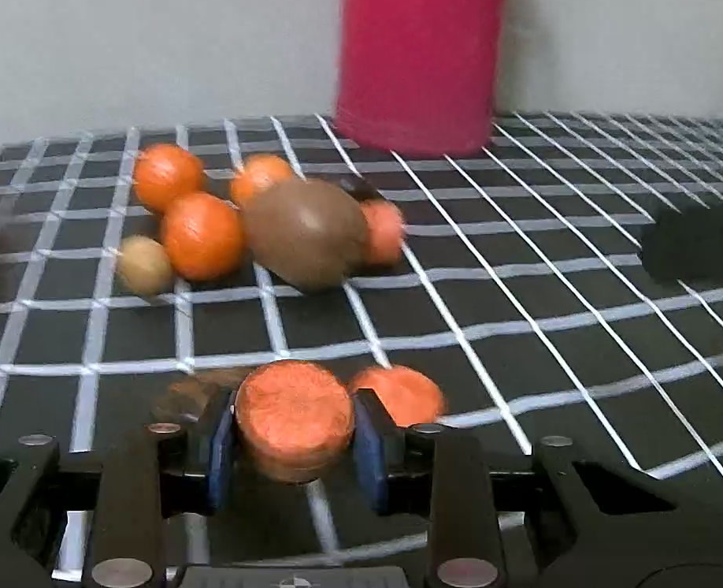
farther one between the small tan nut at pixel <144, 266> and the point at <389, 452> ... the small tan nut at pixel <144, 266>
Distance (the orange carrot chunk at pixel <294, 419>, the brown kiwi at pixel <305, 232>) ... 138 millimetres
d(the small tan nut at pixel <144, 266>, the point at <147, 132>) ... 238 millimetres
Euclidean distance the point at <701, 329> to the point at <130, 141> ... 415 millimetres
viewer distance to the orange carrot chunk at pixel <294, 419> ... 133 millimetres
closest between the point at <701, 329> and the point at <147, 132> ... the point at <701, 329>
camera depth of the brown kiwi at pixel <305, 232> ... 258 millimetres
